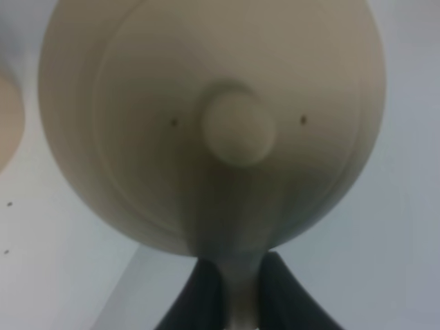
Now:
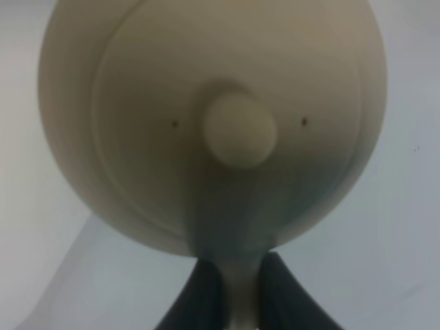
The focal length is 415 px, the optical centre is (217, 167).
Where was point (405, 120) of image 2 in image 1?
out of view
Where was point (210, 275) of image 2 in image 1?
on the gripper
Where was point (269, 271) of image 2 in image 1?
on the gripper
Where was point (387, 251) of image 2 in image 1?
out of view
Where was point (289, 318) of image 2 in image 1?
on the gripper
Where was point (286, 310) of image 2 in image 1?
on the gripper
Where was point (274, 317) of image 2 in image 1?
on the gripper
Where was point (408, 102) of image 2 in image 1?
out of view
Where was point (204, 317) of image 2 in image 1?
on the gripper
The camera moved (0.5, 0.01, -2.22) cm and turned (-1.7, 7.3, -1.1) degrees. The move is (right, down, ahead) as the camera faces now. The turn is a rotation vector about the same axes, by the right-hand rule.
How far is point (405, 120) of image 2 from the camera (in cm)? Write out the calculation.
In image 1: out of view, so can't triangulate
Depth by eye ≈ 24.4 cm
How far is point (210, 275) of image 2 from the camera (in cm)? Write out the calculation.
In image 1: it moves with the camera, so can't triangulate
Depth by eye ≈ 10.1 cm
